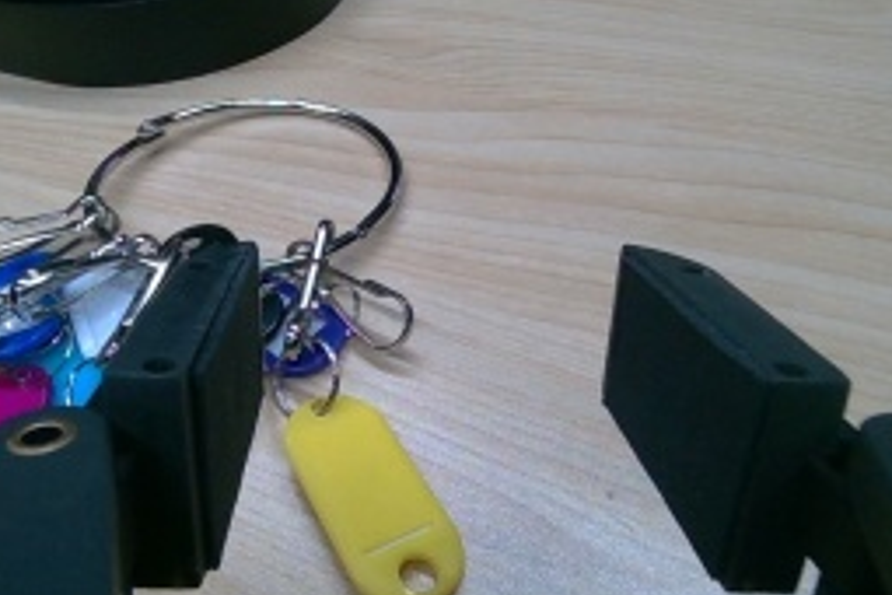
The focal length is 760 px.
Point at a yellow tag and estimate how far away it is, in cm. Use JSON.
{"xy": [383, 512], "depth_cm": 13.9}
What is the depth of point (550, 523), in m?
0.14
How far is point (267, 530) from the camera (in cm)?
14.5
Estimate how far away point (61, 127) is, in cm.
25.0
